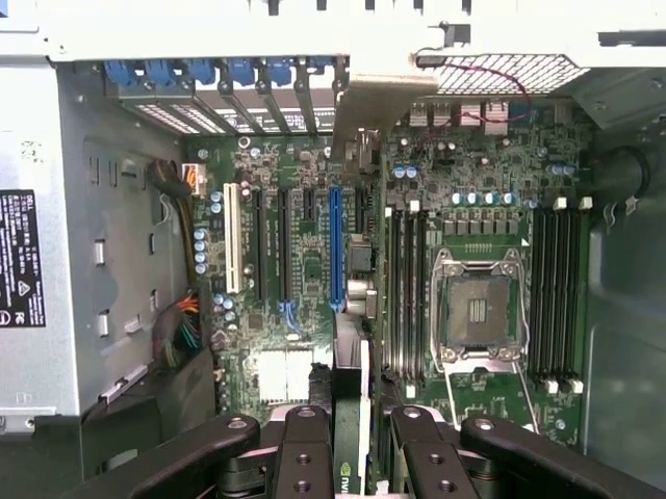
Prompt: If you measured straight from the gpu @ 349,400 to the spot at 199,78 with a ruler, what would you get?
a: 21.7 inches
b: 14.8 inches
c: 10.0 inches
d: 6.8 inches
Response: d

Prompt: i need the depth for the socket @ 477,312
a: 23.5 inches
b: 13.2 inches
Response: b

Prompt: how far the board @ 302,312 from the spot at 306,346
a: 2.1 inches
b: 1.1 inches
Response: b

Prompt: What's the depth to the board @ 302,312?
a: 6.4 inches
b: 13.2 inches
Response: b

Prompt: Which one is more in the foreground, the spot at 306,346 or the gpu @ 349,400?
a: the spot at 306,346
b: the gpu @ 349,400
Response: b

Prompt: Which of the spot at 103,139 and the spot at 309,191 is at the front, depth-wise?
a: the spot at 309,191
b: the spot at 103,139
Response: b

